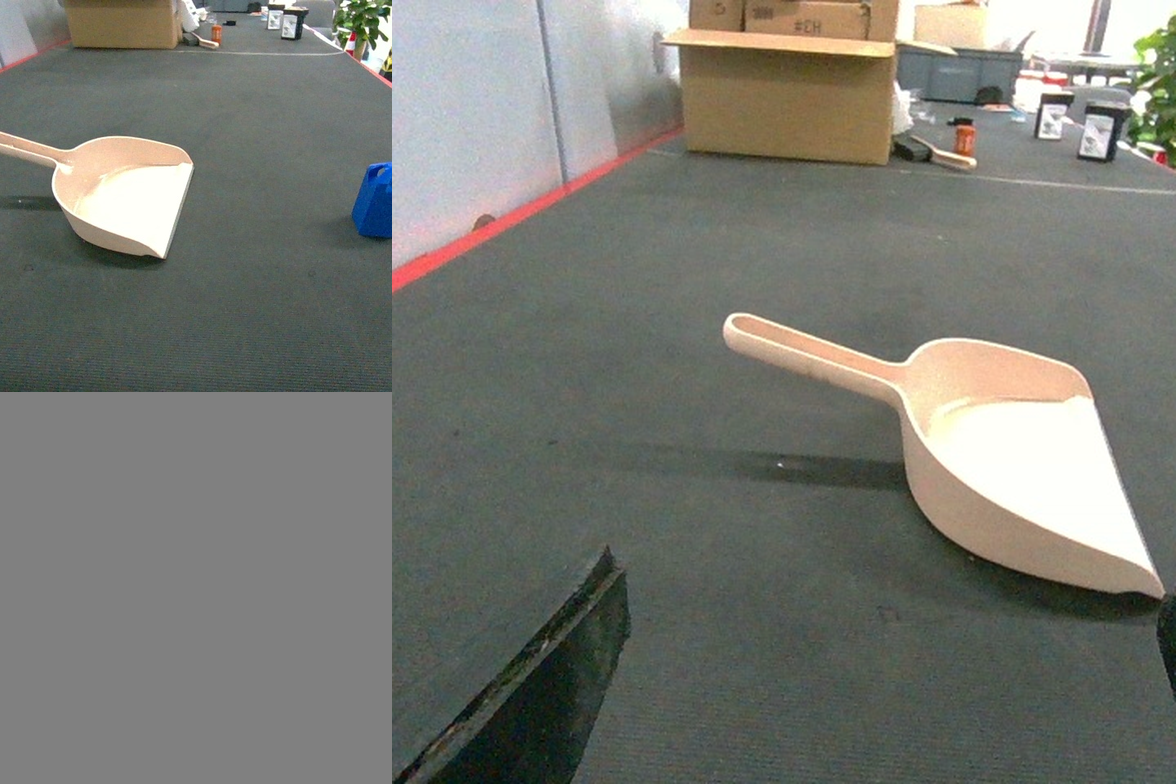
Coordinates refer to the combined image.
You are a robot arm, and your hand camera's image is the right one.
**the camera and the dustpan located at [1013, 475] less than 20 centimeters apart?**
No

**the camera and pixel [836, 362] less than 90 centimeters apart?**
Yes

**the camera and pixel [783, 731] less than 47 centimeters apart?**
Yes

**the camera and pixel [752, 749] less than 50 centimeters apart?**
Yes

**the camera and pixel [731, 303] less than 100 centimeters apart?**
Yes

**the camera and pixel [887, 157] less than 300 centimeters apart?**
Yes

